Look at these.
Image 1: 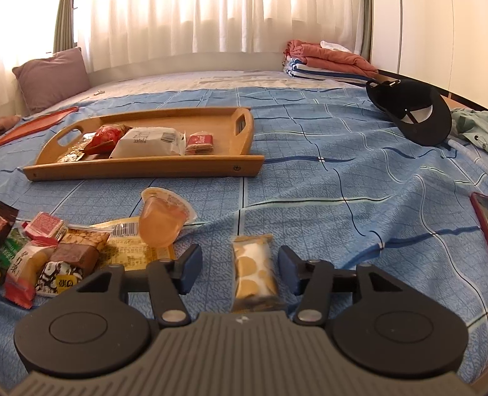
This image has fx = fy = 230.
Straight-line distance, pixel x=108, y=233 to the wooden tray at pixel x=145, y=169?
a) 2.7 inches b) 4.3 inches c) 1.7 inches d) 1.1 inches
b
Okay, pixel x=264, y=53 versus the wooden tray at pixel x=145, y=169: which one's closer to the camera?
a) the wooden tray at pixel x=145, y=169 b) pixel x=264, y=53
a
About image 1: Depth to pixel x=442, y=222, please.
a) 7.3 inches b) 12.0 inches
a
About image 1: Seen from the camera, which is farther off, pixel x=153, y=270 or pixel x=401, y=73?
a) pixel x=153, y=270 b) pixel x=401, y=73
b
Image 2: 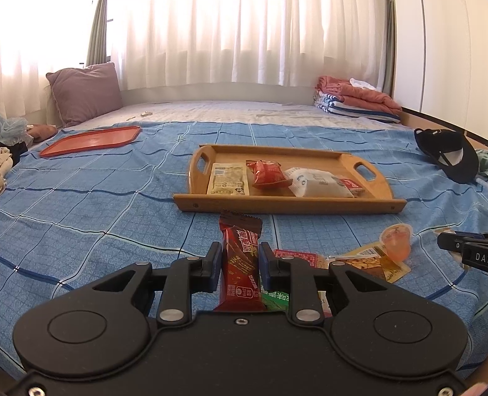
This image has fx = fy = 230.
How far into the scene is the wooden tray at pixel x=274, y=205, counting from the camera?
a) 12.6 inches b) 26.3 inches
a
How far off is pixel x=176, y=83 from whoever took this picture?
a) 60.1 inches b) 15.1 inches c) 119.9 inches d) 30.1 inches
a
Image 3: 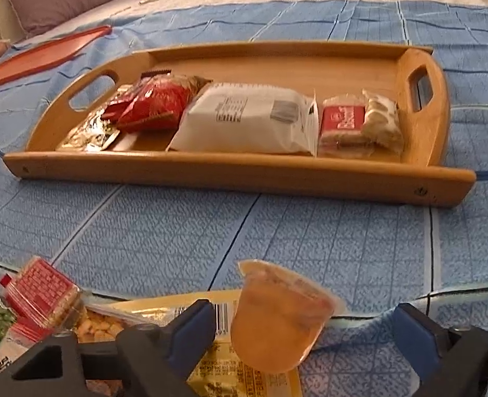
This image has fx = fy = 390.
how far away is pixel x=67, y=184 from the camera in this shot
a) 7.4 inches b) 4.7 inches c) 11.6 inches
c
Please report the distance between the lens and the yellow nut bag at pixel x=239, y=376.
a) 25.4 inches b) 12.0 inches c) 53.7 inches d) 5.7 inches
d
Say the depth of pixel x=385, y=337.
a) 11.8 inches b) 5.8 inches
b
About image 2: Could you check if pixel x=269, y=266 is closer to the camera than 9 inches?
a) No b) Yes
b
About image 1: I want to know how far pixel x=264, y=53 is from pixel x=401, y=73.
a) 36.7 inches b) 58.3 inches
a
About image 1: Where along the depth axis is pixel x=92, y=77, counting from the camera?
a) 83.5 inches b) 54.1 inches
b
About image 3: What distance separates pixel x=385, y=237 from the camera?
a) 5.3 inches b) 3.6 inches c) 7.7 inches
c
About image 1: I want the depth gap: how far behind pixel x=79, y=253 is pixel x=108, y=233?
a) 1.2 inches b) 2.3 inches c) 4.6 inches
a
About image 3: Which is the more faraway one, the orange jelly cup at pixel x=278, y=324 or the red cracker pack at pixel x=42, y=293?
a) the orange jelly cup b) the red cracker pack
b
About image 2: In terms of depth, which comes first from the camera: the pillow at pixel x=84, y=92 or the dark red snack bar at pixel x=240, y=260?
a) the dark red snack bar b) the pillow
a
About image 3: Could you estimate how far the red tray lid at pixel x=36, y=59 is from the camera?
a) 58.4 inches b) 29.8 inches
b
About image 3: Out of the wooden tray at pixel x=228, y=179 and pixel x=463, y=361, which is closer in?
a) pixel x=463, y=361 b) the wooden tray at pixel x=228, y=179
a
